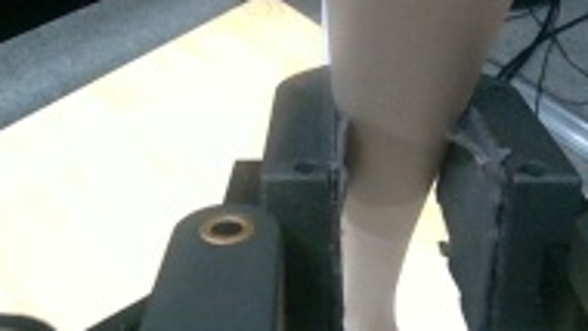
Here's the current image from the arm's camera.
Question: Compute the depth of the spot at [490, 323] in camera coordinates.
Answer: 8.3 cm

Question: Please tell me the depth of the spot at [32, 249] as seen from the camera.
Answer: 48.4 cm

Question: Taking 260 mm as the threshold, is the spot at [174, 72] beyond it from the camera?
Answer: Yep

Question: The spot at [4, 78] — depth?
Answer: 145.8 cm

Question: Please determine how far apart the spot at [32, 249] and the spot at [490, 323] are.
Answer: 45.2 cm

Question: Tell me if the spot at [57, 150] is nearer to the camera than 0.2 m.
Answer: Nope

